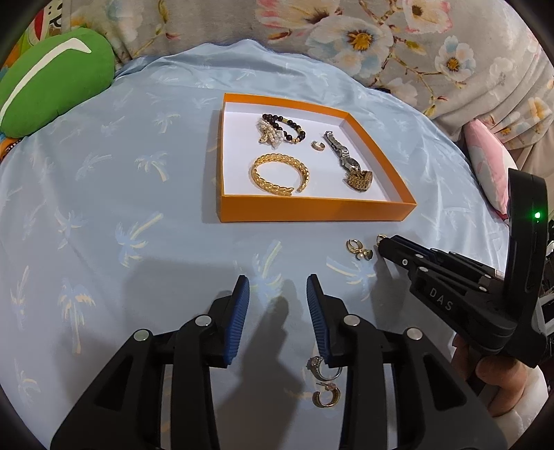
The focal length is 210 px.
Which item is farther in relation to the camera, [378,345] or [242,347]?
[242,347]

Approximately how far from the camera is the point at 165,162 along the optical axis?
19.4 centimetres

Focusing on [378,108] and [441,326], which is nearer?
[441,326]

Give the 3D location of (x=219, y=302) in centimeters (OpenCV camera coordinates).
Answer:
(-2.8, 3.7, 9.5)

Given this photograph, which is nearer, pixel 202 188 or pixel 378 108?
pixel 202 188

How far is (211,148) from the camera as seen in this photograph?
0.22m

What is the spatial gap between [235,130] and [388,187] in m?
0.21

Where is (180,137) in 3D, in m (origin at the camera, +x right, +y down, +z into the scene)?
(-0.116, -0.106, 0.223)

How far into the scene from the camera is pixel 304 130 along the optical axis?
289 millimetres

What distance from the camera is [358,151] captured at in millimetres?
293

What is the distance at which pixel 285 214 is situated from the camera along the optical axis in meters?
0.17

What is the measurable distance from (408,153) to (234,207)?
37.2 centimetres

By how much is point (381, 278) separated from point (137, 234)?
0.21 meters

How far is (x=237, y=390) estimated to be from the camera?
0.10 m

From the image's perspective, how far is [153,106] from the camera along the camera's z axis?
0.25 meters

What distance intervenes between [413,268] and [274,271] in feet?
0.36

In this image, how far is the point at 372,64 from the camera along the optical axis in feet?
1.35
